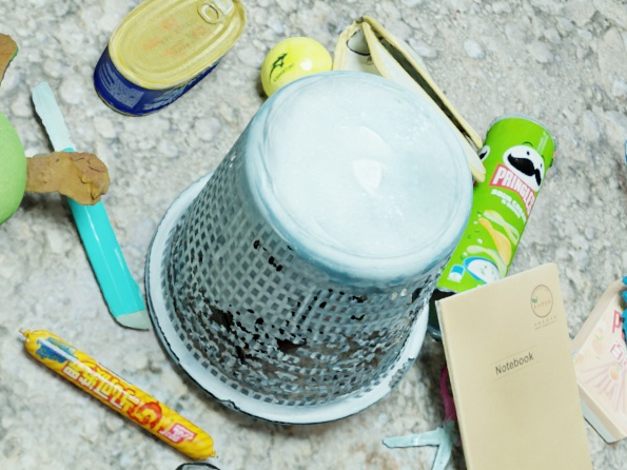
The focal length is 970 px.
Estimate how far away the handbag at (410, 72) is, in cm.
88.1
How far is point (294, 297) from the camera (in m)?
0.767
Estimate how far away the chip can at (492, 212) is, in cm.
88.5
